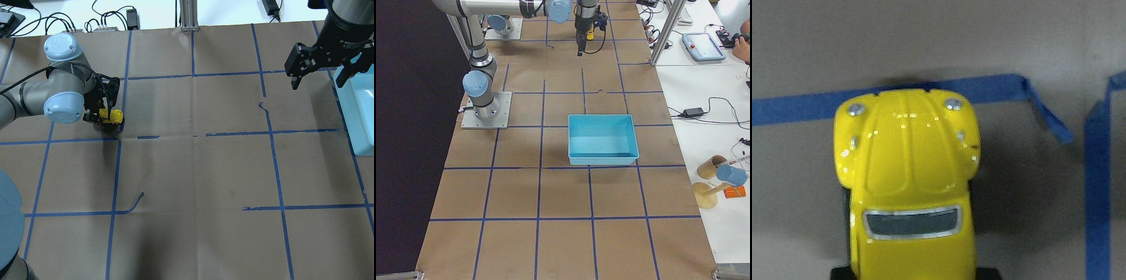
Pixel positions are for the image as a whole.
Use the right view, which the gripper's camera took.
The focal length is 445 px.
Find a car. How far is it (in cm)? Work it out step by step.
Location: (912, 224)
Opposite edges: (847, 224), (972, 224)
Span in pixels = 972 - 847 = 125 px
Physical span: about 3.8 cm
Distance from the camera = focal length * physical span / span in pixels = 445 * 3.8 / 125 = 13.5 cm
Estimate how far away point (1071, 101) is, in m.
0.168
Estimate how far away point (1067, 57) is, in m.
0.165
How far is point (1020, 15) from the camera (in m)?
0.162
